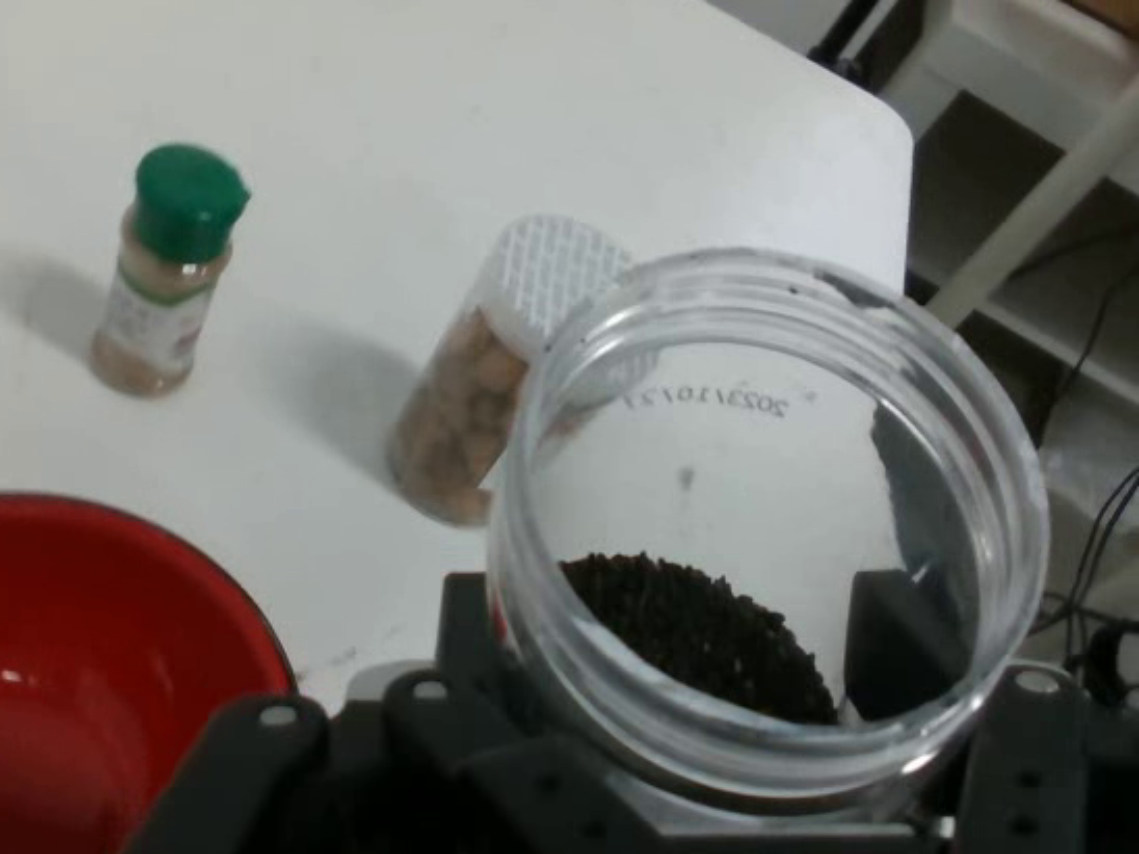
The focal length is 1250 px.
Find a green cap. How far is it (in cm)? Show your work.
Location: (194, 196)
Edge pixels: (159, 257), (207, 151)
Size in the image = sqrt((207 - 159)**2 + (257 - 151)**2) = 116 px
True size ~ 4.0 cm
Distance = focal length * true size / size in the image = 1250 * 4.0 / 116 = 43.1 cm
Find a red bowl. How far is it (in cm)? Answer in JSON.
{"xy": [23, 655], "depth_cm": 40.0}
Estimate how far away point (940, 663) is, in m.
0.160
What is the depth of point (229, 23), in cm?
63.0
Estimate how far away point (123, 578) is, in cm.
39.2
